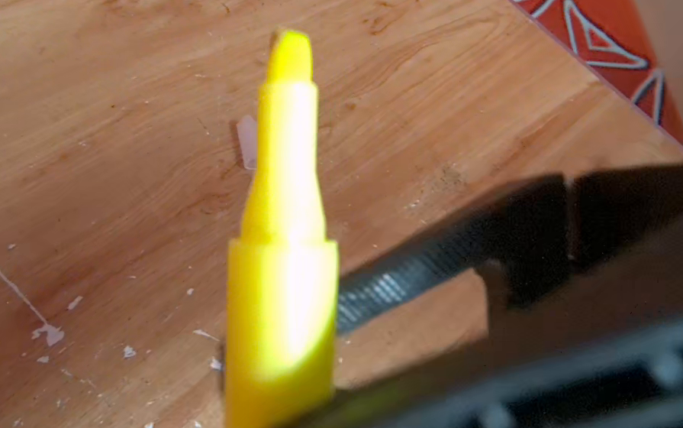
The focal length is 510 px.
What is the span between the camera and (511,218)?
11.3cm

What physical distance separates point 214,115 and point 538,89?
0.316 m

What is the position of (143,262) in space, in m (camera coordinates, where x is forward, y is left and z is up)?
(0.311, 0.126, -0.029)

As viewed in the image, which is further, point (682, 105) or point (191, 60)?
point (191, 60)

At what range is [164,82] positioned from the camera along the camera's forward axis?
386 mm

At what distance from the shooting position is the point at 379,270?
0.344ft

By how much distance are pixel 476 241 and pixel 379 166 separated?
0.307 meters

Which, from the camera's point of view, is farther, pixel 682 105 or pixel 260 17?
pixel 260 17

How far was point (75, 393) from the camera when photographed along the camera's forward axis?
0.857ft

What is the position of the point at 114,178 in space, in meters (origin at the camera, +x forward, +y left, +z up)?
(0.332, 0.155, 0.023)

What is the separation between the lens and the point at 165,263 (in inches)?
12.42

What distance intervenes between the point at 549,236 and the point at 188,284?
0.245 m

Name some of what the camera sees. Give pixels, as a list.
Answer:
- small whitish pen cap (245, 141)
- yellow pen (281, 299)

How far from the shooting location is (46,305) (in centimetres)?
27.7

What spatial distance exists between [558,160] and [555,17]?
24.7 cm

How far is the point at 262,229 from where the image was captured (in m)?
0.064

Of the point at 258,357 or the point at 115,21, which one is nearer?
the point at 258,357

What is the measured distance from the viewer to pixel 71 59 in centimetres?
36.9
